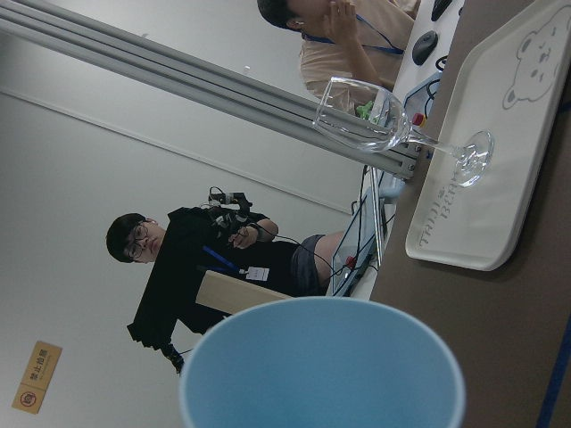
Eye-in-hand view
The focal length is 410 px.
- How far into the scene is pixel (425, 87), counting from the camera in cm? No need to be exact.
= 99
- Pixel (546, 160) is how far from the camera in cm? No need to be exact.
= 37
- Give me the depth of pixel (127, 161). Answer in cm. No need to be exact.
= 249
